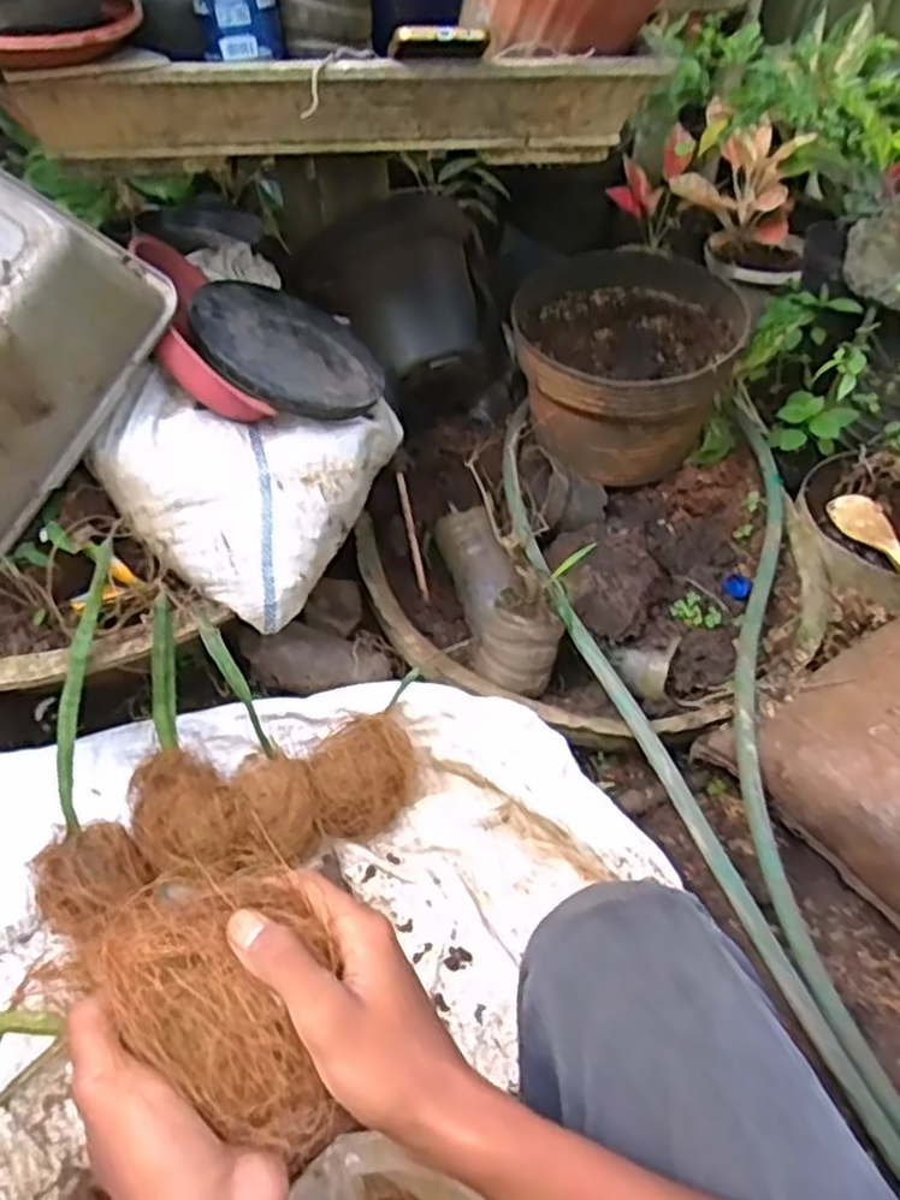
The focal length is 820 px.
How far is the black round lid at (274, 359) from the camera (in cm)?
84.3
